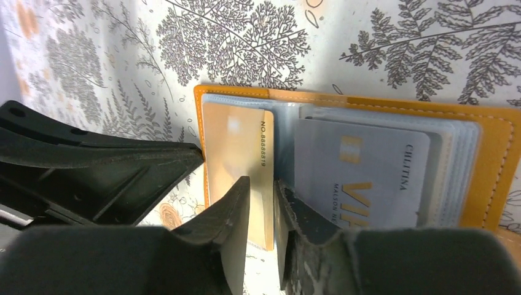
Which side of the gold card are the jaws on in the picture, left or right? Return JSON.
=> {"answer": "right"}
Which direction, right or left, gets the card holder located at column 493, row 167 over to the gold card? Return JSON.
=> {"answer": "left"}
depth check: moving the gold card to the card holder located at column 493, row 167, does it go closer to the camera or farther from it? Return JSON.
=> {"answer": "closer"}
